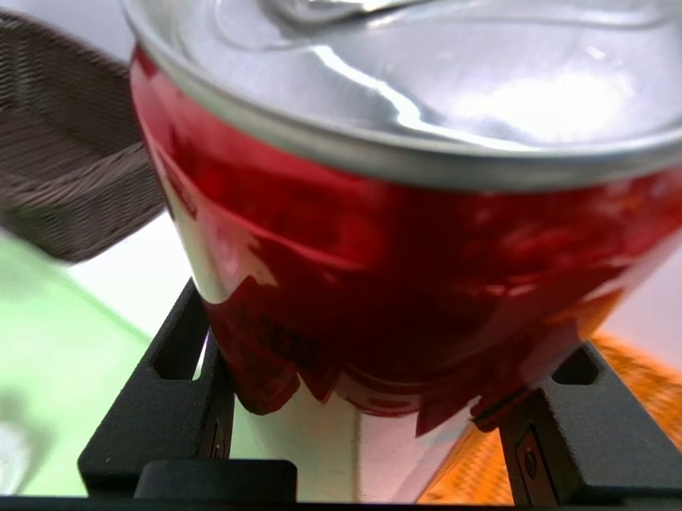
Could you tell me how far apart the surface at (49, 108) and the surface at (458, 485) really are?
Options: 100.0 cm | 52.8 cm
52.8 cm
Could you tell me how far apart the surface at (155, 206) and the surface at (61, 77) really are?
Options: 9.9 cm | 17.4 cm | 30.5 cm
17.4 cm
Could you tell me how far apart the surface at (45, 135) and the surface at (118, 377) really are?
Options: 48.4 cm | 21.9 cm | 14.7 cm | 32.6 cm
32.6 cm
